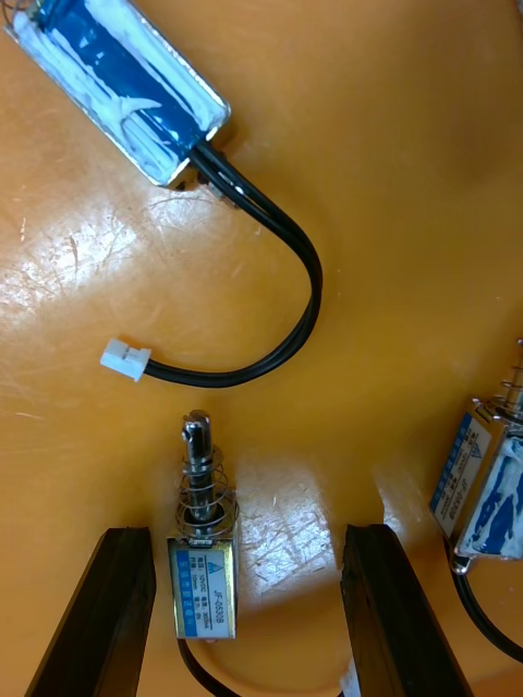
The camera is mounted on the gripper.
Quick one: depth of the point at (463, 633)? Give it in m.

0.111 meters

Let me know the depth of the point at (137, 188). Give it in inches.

3.0 inches

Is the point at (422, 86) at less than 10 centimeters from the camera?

Yes

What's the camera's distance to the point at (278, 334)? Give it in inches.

3.3 inches

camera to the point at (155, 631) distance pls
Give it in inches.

4.4 inches

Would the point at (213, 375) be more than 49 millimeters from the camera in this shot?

Yes

